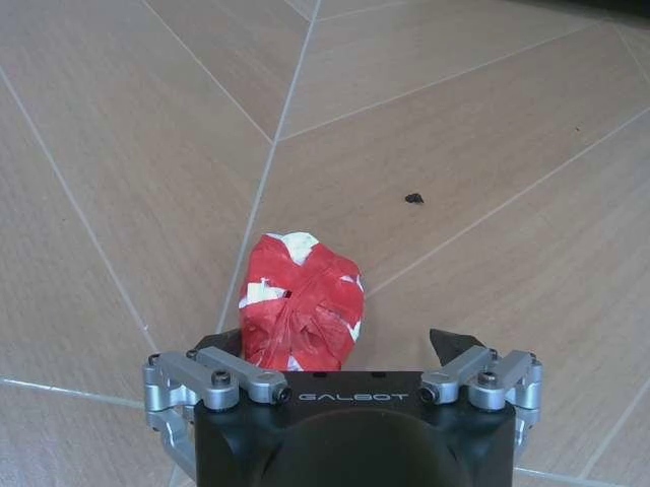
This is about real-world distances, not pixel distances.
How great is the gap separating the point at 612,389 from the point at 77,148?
38.5 centimetres

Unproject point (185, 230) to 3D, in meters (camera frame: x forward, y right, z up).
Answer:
(0.256, -0.087, 0.011)

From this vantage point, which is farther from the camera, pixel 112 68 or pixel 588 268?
pixel 112 68

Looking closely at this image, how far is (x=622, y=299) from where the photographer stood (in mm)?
278

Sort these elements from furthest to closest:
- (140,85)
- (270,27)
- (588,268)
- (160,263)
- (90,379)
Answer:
(270,27)
(140,85)
(588,268)
(160,263)
(90,379)

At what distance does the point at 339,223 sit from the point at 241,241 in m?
0.07

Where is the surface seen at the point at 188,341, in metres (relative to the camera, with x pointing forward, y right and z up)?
(0.218, -0.073, -0.052)

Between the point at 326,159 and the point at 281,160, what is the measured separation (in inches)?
1.38

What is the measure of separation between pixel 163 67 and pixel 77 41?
0.08 meters

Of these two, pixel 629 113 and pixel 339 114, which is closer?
pixel 339 114

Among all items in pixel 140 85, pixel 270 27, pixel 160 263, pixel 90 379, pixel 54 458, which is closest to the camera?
pixel 54 458

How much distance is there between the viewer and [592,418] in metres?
0.23

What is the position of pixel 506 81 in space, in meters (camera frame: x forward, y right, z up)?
(0.412, 0.193, 0.173)

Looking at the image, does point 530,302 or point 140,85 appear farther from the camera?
point 140,85

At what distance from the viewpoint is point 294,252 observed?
0.675 ft

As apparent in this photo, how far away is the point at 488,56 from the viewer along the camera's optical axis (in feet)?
1.43

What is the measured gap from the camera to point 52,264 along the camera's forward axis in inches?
9.08

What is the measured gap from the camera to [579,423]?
225 mm

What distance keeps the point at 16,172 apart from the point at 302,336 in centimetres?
22.6

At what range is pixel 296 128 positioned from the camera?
0.33 m

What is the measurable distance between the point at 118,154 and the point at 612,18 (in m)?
0.65

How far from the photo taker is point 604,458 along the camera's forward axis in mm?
216

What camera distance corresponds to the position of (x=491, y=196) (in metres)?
0.31
